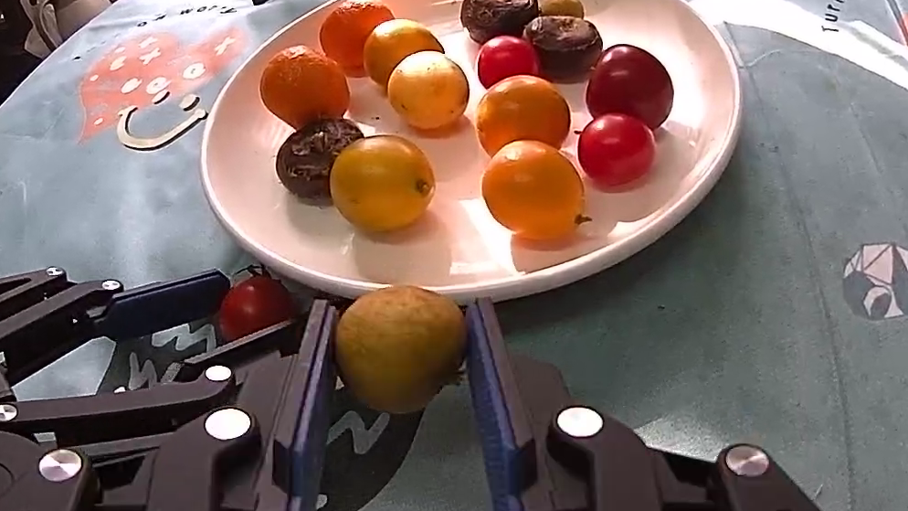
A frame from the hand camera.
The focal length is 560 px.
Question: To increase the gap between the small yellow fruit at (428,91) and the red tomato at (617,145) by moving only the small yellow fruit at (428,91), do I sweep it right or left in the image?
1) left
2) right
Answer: 1) left

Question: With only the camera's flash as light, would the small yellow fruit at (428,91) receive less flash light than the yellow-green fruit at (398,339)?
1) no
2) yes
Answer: 2) yes

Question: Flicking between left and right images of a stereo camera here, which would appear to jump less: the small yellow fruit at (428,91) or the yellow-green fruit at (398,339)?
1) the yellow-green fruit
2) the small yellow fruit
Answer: 2) the small yellow fruit

